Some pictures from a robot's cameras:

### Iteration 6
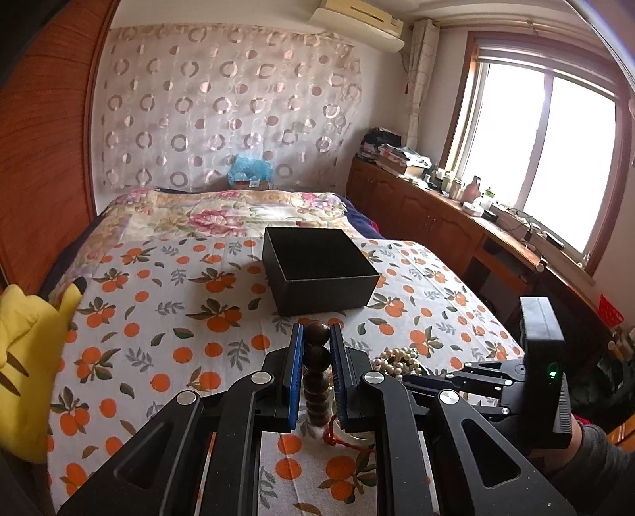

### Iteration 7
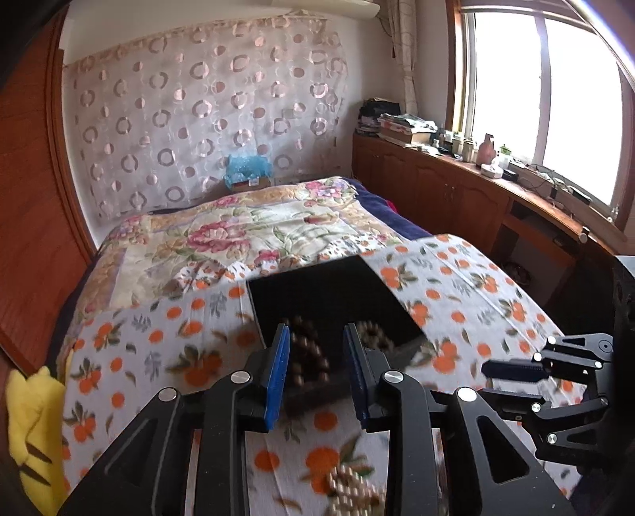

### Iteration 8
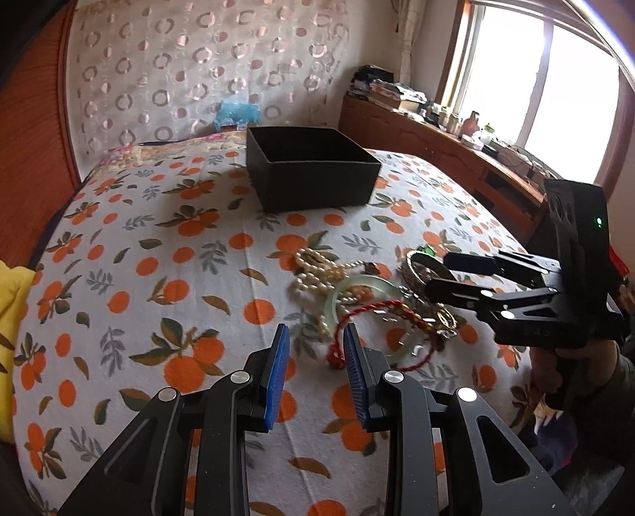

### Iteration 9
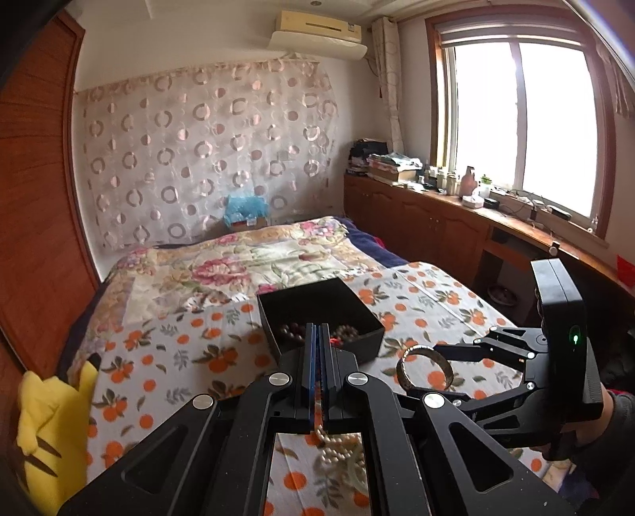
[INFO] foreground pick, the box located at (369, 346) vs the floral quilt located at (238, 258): the box
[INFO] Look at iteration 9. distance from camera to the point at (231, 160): 1.80 m
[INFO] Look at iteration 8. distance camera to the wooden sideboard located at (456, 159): 1.16 m
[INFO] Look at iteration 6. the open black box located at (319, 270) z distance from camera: 0.39 m
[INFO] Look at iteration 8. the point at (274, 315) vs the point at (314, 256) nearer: the point at (274, 315)
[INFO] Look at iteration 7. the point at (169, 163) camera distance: 1.49 m
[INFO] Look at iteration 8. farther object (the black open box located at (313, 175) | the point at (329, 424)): the black open box located at (313, 175)
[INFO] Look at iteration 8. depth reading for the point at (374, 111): 1.63 m
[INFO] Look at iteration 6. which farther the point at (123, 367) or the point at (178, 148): the point at (178, 148)
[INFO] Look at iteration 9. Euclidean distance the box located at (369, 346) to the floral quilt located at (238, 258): 1.02 m
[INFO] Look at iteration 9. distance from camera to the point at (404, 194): 1.64 m
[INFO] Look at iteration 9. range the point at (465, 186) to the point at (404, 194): 0.46 m
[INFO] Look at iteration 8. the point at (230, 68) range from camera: 1.33 m
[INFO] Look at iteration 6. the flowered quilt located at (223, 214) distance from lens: 1.13 m
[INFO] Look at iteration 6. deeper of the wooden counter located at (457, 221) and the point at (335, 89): the point at (335, 89)
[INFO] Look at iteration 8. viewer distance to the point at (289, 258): 0.20 m
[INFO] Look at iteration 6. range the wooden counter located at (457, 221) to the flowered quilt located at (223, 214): 1.34 m
